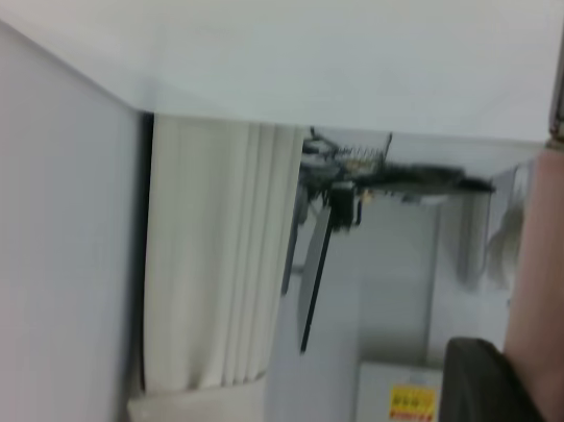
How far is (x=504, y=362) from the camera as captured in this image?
0.112 m

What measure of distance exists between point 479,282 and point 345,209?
0.988 metres

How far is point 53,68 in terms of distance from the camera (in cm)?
56.7

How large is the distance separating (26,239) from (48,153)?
8.0 centimetres

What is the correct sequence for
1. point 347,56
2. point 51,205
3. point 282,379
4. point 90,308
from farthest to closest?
point 282,379 > point 90,308 > point 51,205 > point 347,56

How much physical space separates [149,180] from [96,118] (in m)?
0.186

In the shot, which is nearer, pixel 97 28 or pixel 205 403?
pixel 97 28

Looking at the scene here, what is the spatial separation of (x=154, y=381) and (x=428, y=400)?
1.884 metres

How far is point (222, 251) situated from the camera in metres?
0.760

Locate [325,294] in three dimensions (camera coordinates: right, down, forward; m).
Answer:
(0.168, 0.320, 2.429)

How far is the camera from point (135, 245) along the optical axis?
79.9cm

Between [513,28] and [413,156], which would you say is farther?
[413,156]

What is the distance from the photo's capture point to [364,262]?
2.430 m

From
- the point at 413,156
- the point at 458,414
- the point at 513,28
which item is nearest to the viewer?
the point at 458,414

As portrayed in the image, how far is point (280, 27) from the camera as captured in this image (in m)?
0.421

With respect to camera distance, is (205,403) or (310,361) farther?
(310,361)

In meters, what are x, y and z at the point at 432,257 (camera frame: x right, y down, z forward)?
(0.572, 0.179, 2.433)

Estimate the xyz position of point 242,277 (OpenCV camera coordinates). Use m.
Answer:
(-0.049, 0.082, 0.777)

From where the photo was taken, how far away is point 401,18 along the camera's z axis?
385mm

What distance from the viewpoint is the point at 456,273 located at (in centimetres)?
243.9

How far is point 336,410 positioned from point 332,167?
1.330 m

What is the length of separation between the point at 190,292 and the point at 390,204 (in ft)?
5.757

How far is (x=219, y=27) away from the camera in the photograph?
43.4 centimetres
